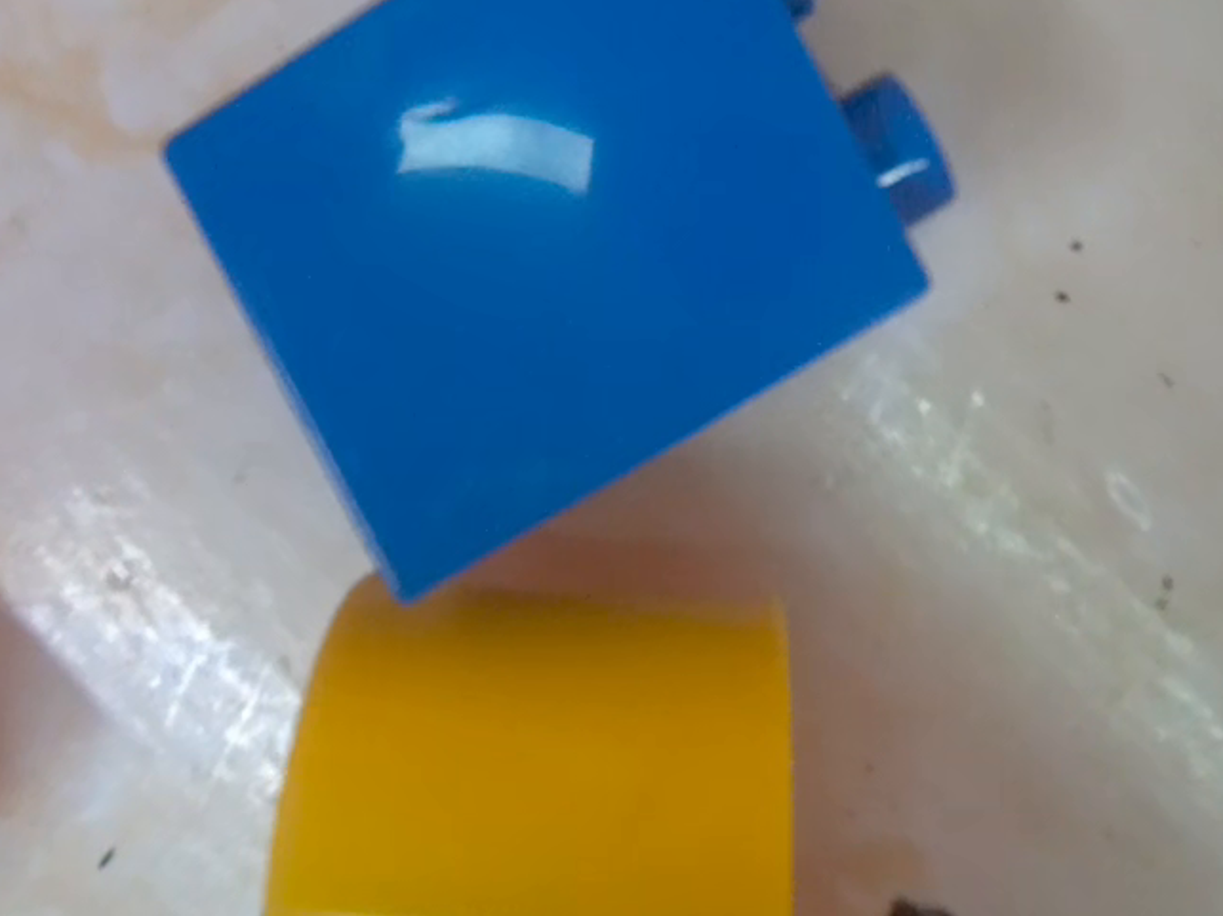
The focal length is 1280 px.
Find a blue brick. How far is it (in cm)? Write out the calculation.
Pixel: (540, 199)
Edges: (275, 369), (806, 50)
Size in the image = sqrt((806 - 275)^2 + (369 - 50)^2) = 619 px
True size: about 3.8 cm
Distance = focal length * true size / size in the image = 1280 * 3.8 / 619 = 7.9 cm
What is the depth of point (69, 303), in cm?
11.6
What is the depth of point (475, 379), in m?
0.081
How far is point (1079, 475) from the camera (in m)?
0.108
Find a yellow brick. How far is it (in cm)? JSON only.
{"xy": [530, 751], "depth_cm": 7.9}
